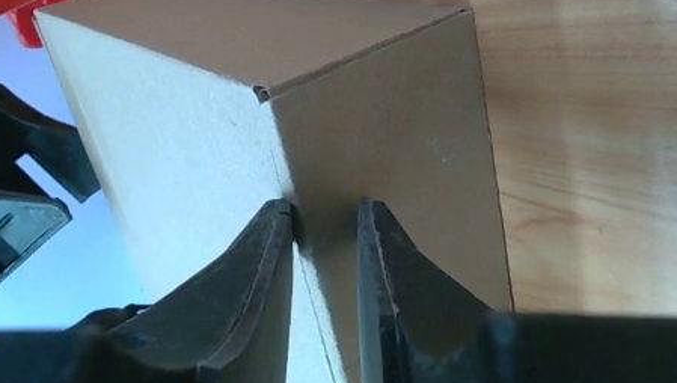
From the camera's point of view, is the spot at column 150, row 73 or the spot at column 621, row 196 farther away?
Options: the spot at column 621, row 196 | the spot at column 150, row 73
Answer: the spot at column 150, row 73
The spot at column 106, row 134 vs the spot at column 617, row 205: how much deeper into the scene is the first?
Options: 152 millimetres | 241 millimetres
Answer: 152 millimetres
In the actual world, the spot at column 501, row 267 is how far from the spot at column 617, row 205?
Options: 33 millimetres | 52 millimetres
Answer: 52 millimetres
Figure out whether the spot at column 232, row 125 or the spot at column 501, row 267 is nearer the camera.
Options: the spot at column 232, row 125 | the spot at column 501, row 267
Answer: the spot at column 232, row 125
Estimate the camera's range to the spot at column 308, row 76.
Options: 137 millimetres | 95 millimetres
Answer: 137 millimetres
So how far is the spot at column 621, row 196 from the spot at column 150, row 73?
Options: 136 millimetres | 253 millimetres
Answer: 136 millimetres
